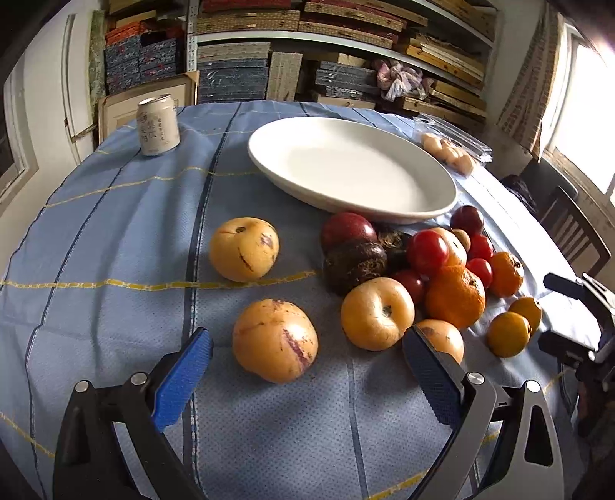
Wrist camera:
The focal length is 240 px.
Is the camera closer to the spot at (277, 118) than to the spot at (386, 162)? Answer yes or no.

no

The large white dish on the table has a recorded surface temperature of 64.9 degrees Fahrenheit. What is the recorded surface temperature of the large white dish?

64.9 degrees Fahrenheit

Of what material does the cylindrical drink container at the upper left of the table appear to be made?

It appears to be made of metal.

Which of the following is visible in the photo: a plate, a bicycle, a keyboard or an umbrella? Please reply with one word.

Plate

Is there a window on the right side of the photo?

Yes, a bright window is visible on the right side.

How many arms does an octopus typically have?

An octopus typically has eight arms.

